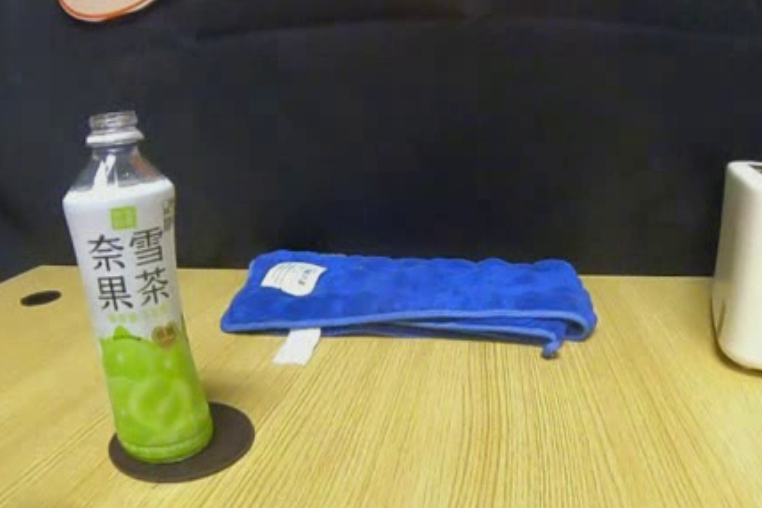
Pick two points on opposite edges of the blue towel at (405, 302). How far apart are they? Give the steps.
Actual size ~ 34.2 cm
Opposite edges: (233, 297), (592, 309)
Size in the image = sqrt((592 - 233)**2 + (309 - 297)**2) = 359 px
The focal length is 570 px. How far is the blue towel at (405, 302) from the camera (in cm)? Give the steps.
Distance from the camera = focal length * actual size / size in the image = 570 * 34.2 / 359 = 54.3 cm
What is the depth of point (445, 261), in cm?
61.6
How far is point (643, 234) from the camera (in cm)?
60.4
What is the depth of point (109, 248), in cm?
24.3
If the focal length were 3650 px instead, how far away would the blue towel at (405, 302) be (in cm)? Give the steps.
Distance from the camera = focal length * actual size / size in the image = 3650 * 34.2 / 359 = 347.7 cm
